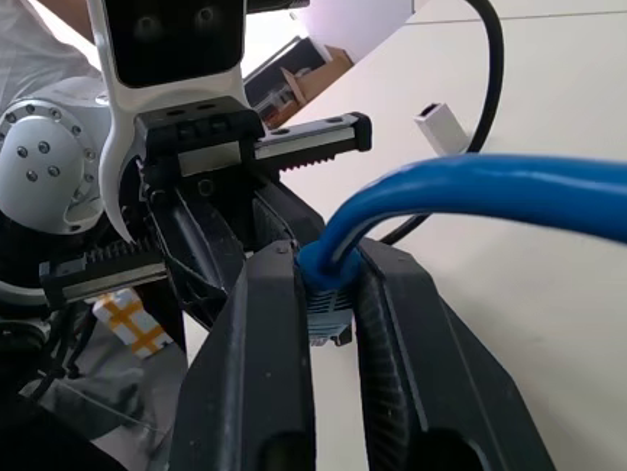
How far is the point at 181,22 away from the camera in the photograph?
6.00 inches

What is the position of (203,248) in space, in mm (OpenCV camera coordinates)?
(-26, 3, 134)

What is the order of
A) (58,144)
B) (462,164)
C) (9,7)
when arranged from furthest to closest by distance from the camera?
(9,7), (58,144), (462,164)

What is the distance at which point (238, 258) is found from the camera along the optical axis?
12.8 cm

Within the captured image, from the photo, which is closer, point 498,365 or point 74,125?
point 498,365

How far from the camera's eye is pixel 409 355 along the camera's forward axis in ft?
0.220

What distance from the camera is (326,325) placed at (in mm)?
99

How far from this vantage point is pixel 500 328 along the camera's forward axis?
258 millimetres

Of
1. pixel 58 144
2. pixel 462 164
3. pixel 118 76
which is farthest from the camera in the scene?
pixel 58 144

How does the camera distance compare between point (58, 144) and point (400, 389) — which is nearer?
point (400, 389)

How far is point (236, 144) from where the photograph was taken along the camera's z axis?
0.540 feet

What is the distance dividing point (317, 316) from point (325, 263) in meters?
0.016

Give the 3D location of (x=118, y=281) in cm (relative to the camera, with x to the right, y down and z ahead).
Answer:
(-6.3, 1.5, 18.0)

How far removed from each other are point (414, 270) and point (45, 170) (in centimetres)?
20.6

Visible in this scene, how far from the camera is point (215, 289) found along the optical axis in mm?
120

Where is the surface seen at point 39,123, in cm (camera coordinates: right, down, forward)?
(-11.6, -4.7, 23.1)

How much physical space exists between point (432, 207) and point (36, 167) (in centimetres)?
22.2

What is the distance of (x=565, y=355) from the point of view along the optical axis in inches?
9.07

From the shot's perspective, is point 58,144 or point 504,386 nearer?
point 504,386

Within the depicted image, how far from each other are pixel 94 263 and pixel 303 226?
0.076 m

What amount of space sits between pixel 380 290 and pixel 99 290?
0.127m

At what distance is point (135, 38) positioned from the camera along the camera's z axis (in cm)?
15.0

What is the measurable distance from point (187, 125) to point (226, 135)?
11 millimetres
